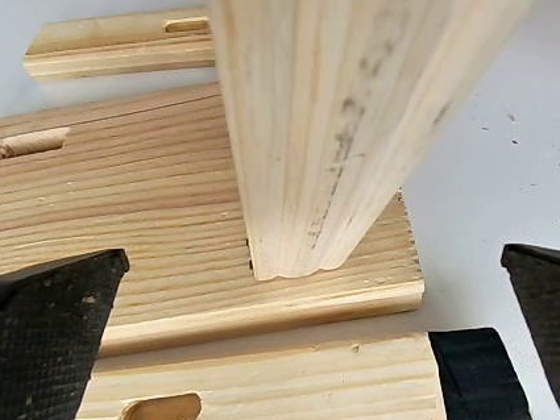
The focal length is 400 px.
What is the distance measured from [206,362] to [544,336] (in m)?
0.116

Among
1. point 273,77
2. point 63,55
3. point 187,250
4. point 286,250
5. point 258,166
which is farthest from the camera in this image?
point 63,55

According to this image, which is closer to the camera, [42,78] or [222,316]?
[222,316]

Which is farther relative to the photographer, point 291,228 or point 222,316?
point 222,316

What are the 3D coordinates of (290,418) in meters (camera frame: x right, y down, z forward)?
(0.004, 0.074, 0.139)

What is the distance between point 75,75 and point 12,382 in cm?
27.0

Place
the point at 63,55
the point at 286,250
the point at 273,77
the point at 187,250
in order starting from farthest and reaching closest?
the point at 63,55 → the point at 187,250 → the point at 286,250 → the point at 273,77

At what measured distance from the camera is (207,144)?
209mm

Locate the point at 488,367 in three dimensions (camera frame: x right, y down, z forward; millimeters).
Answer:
(74, 57, 137)

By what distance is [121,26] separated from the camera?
27.8 cm

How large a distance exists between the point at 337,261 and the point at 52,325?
0.319 ft

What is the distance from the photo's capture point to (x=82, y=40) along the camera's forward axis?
27.7 centimetres

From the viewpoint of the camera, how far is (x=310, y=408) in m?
0.139

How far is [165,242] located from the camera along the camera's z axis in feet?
0.598

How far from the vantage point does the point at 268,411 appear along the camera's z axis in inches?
5.56

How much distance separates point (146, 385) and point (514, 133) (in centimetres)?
21.4

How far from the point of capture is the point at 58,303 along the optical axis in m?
0.074

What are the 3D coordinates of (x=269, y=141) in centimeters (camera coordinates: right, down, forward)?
(-0.2, -1.3, 7.4)

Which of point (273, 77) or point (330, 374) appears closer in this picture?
point (273, 77)

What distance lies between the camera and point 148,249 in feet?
0.596

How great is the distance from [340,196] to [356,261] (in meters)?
0.076

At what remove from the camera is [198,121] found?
218 millimetres

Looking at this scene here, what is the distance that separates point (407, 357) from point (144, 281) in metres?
0.112
